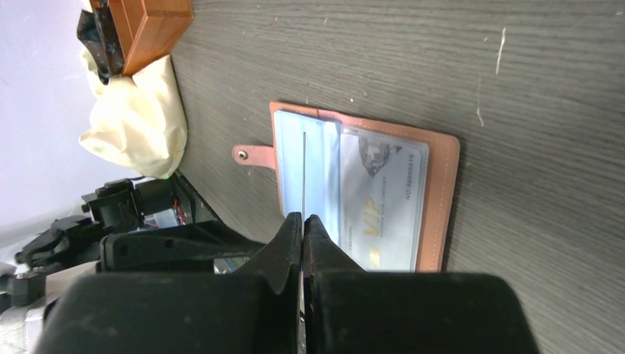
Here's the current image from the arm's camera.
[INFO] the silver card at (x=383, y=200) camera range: 18.3 cm.
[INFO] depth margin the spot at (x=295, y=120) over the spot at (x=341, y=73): 3.6 cm.
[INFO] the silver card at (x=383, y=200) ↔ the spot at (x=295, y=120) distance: 9.0 cm.
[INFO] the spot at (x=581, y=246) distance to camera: 12.0 cm.
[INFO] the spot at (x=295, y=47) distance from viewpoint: 22.2 cm.
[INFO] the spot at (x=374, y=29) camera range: 16.7 cm.
